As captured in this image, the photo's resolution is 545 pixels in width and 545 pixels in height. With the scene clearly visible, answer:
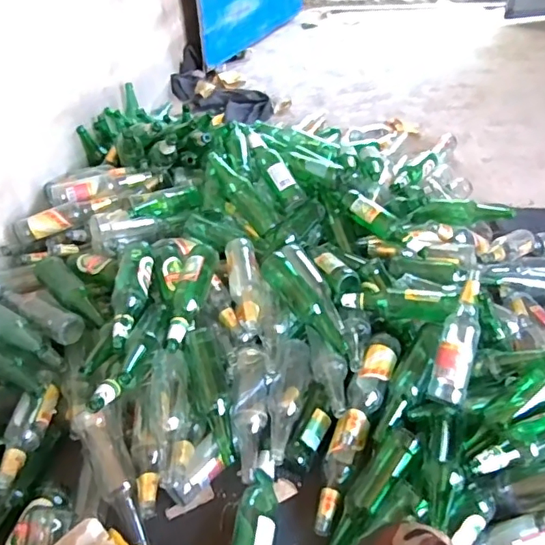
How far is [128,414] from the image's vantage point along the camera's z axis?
3.556 ft

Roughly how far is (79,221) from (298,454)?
31.58 inches

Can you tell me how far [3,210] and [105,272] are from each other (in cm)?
36.6

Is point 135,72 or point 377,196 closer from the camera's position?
point 377,196

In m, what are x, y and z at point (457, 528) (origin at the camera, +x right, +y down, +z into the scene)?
(0.293, 0.404, 0.871)

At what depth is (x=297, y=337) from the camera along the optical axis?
1164mm

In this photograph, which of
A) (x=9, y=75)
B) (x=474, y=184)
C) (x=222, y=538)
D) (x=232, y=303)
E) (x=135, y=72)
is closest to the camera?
(x=222, y=538)

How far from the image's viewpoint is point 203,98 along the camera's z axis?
233.7 cm

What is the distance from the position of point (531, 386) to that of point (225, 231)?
78.4 centimetres

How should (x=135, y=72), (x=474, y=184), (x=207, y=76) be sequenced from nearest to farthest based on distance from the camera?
(x=474, y=184) → (x=135, y=72) → (x=207, y=76)

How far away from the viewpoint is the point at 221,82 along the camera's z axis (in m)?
2.484

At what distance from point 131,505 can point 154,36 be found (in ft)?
6.317

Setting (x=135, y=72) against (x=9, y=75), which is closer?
(x=9, y=75)

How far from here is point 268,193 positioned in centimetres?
141.3

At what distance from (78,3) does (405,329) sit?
1408mm

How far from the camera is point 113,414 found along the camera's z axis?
41.13 inches

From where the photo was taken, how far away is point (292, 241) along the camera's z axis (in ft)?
4.323

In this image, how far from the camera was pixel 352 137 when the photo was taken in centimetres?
188.4

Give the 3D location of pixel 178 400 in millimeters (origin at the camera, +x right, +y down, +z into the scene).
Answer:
(-183, 249, 1065)

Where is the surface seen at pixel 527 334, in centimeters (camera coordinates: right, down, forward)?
(57.1, 13.9, 120.7)

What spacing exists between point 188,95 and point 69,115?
33.71 inches

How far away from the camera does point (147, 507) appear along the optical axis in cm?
94.9

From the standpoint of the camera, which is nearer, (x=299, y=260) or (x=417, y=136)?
(x=299, y=260)
